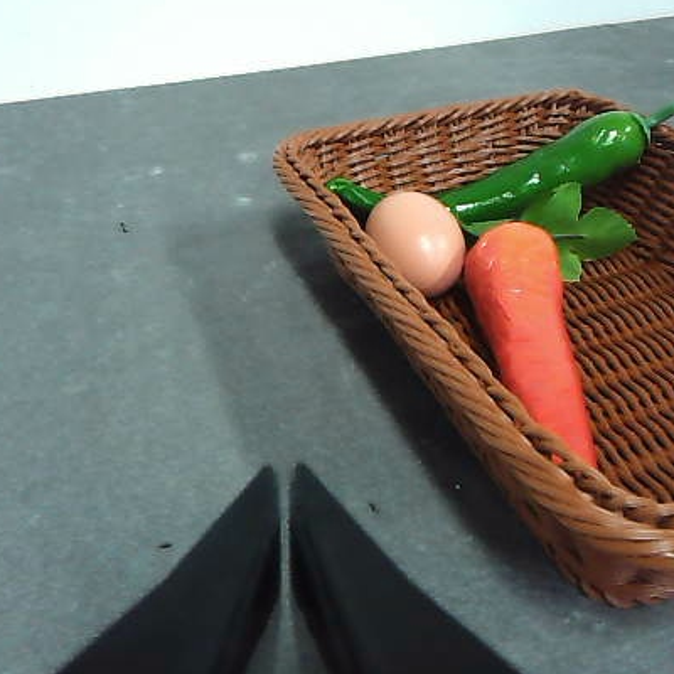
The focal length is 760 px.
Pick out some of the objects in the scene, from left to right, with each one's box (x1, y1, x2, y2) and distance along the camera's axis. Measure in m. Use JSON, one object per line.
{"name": "brown egg", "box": [366, 190, 465, 297], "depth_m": 0.345}
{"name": "orange carrot", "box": [463, 221, 596, 467], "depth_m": 0.308}

